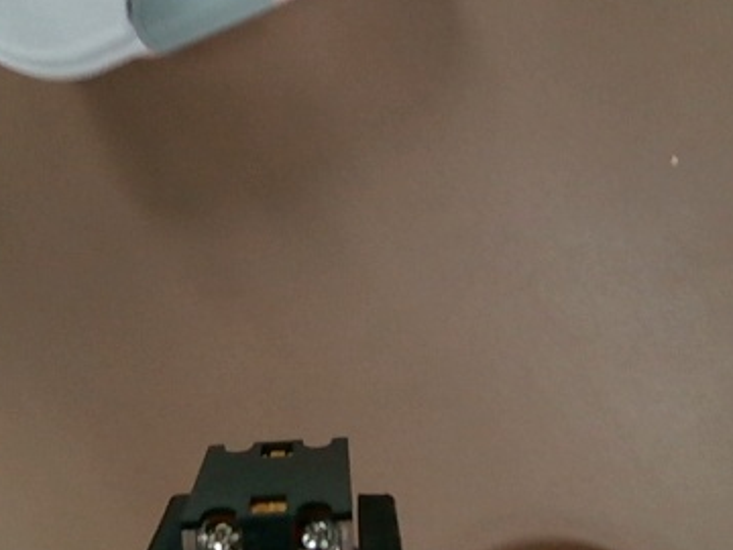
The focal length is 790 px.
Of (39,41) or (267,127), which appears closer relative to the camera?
(39,41)

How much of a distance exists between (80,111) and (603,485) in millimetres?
435

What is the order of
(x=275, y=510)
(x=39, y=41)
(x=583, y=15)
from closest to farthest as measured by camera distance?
(x=275, y=510) → (x=39, y=41) → (x=583, y=15)

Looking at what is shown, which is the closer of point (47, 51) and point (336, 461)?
point (336, 461)

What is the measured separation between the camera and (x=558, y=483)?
541 millimetres

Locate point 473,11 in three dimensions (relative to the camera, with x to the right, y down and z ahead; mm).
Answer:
(68, -169, 500)

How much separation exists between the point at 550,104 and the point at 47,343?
0.379 m

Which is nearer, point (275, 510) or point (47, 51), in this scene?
point (275, 510)

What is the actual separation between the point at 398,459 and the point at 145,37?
12.78 inches

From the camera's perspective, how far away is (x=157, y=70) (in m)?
0.517

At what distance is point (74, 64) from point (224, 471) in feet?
0.938

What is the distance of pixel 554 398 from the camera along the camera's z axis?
533mm

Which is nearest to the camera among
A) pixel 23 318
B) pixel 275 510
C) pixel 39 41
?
pixel 275 510

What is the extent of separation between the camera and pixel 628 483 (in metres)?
0.538

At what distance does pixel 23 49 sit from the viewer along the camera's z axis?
14.43 inches

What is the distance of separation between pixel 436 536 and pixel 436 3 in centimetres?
35.8

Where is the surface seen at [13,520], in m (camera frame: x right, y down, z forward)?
(-0.259, 0.180, 0.569)

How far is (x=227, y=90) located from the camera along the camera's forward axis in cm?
51.6

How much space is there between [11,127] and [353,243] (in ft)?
0.817

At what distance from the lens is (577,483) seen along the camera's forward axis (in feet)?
1.772

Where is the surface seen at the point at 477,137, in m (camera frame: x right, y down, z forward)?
(0.071, -0.089, 0.512)

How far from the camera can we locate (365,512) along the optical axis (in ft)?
0.493

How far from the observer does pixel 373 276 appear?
1.734 ft
